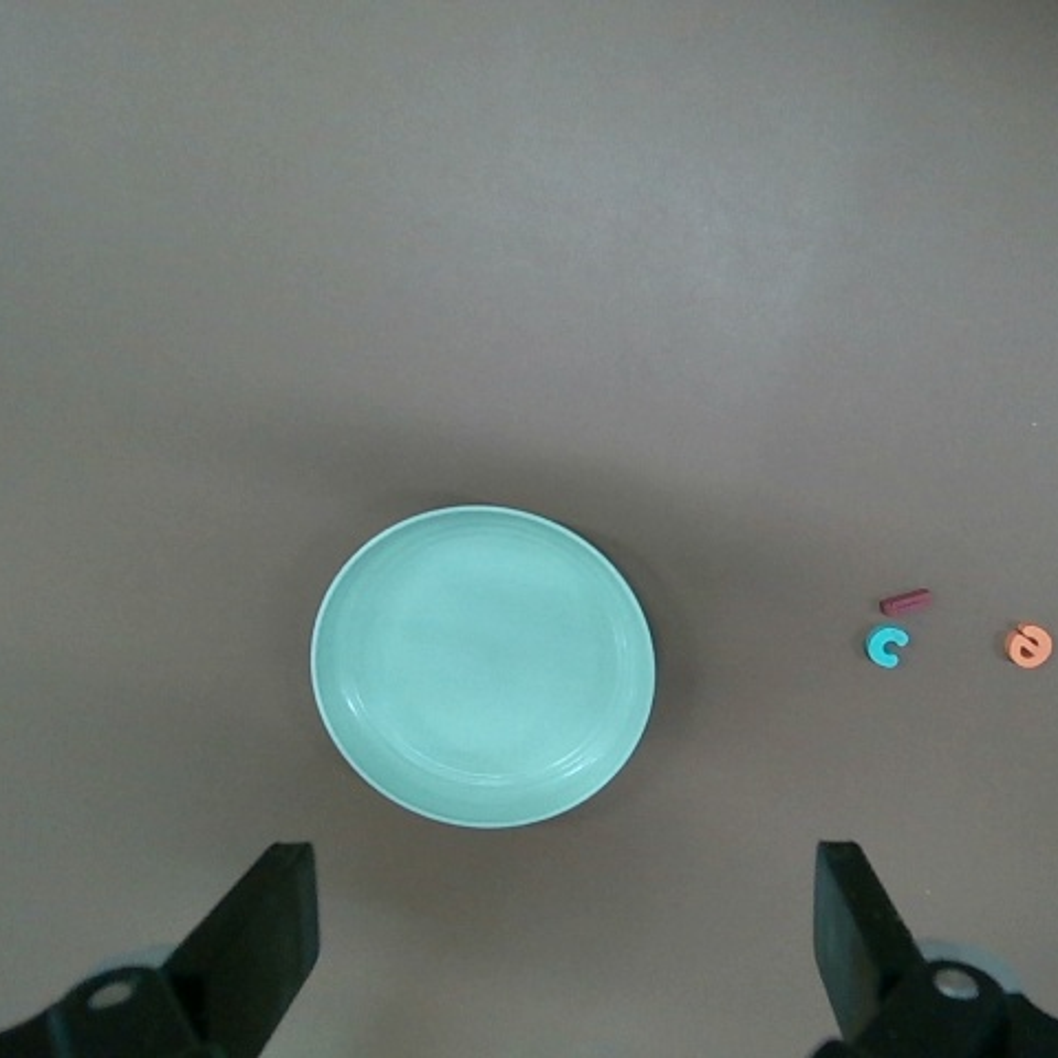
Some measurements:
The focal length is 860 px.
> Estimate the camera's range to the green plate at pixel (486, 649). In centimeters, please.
Somewhere near 50.8 centimeters.
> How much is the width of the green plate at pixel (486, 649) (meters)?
It's about 0.197 meters across.
